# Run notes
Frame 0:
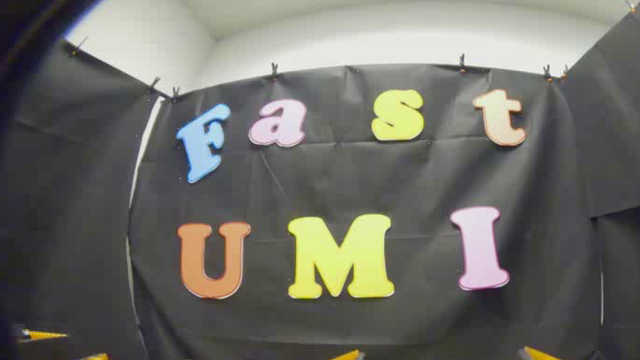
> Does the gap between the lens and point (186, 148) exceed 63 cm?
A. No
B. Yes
B
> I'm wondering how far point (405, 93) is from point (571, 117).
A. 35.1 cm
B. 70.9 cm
B
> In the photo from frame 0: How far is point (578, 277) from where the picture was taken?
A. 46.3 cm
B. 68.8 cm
B
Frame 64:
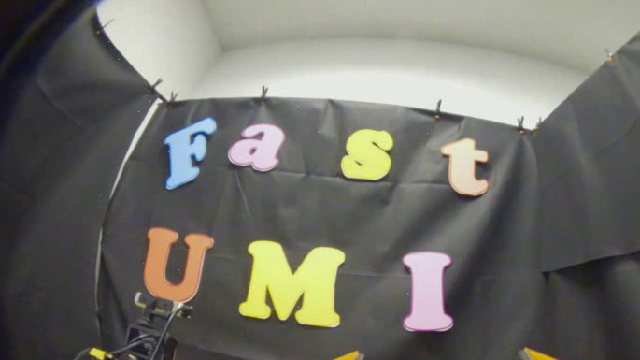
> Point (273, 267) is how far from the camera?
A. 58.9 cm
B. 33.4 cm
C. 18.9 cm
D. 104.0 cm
D
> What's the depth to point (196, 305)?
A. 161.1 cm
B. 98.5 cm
B
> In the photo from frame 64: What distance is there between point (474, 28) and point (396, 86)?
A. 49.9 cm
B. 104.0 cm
B
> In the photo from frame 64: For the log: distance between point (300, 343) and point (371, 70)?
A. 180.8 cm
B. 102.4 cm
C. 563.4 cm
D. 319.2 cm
A
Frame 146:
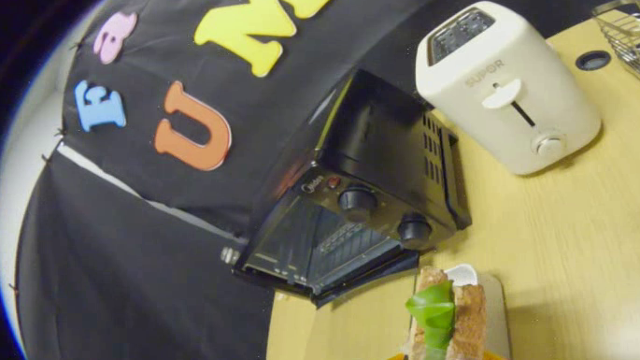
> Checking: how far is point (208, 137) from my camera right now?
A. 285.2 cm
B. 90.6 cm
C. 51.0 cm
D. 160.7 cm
B
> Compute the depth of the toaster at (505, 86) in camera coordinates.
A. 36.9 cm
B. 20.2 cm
B
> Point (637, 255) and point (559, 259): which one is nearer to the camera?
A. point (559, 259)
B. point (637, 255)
B
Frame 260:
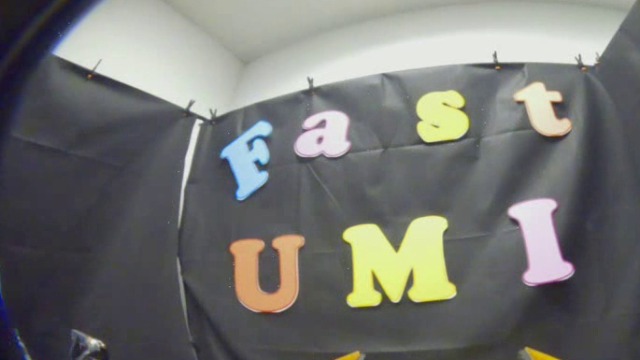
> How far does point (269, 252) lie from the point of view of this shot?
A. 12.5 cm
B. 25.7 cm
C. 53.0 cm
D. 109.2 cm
D
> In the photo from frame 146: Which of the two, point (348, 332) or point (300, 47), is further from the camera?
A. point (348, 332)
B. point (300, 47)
B
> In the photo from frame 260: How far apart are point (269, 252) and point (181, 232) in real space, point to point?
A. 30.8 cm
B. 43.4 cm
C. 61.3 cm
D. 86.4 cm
B
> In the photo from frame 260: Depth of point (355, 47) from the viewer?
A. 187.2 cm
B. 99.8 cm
A
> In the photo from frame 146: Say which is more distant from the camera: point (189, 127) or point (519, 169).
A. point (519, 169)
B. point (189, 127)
B
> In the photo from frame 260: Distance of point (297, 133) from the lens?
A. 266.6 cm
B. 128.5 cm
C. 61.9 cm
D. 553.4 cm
B
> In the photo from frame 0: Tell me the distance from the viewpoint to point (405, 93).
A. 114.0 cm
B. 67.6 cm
A
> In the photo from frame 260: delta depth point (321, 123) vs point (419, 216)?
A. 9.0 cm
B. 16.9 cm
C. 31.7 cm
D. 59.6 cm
C
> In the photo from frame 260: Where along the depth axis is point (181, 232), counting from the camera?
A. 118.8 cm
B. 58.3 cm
A
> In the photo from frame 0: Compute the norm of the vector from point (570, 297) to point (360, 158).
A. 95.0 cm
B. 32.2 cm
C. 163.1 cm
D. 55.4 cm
A
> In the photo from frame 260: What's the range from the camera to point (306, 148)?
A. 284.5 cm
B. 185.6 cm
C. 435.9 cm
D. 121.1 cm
D
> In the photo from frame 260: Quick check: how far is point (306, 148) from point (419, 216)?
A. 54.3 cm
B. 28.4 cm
A
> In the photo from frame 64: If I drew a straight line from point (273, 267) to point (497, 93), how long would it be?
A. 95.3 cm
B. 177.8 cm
B
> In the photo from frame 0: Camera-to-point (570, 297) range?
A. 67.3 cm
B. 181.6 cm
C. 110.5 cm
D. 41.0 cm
A
